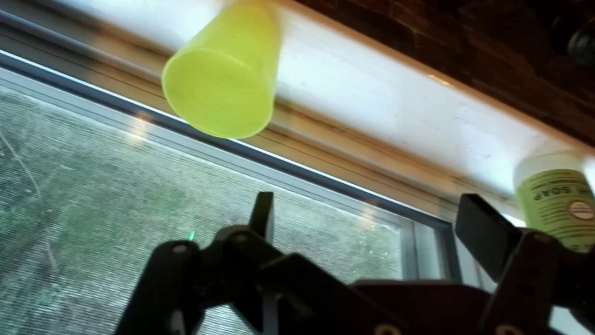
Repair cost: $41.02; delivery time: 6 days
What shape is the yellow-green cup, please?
Round and slightly tapered
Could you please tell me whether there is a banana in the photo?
No, there is no banana in view.
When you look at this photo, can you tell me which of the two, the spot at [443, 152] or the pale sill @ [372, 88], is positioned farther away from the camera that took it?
Of the spot at [443, 152] and the pale sill @ [372, 88], the more distant from the viewpoint is the spot at [443, 152].
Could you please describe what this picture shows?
A tilted view from a gripper camera shows a yellow-green cup and a labelled container on a pale window sill, with grass visible outside and black gripper parts at the bottom.
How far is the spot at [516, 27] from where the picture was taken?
The distance between the lens and the spot at [516, 27] is 0.517 m.
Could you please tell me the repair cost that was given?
The repair cost given is $41.02.
